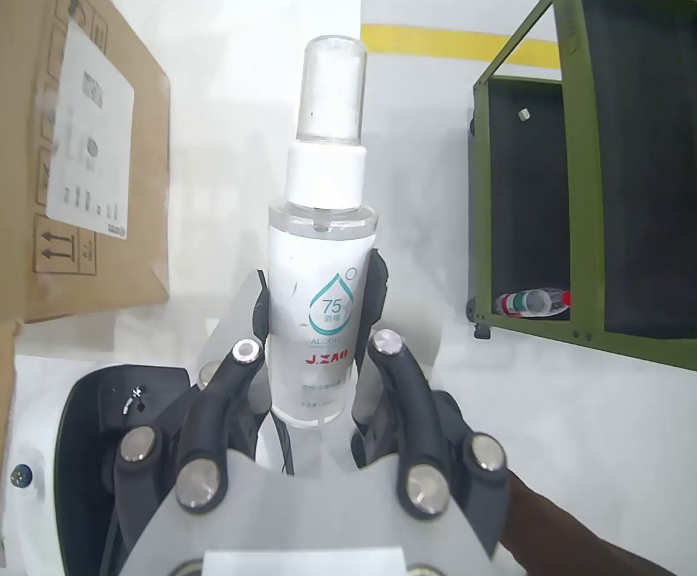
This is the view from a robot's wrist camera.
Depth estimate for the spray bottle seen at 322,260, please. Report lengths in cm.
approx. 10.0 centimeters
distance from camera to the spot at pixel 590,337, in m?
approx. 0.500 meters
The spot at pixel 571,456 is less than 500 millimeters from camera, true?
no
